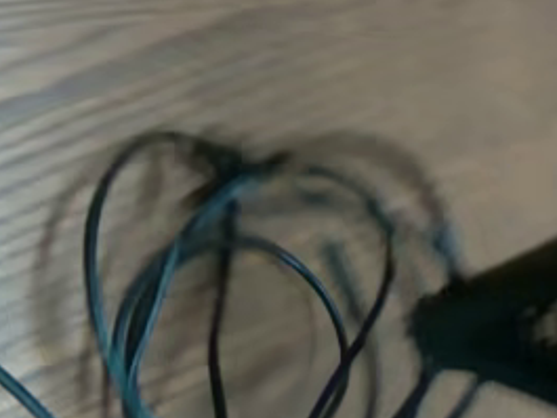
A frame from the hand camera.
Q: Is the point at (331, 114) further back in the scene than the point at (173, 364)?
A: Yes.
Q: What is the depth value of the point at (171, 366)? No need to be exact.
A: 31 cm.
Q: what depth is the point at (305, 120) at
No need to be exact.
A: 39 cm.
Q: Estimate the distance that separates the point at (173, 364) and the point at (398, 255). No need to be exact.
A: 18 cm.
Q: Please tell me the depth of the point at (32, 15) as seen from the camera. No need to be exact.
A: 28 cm.
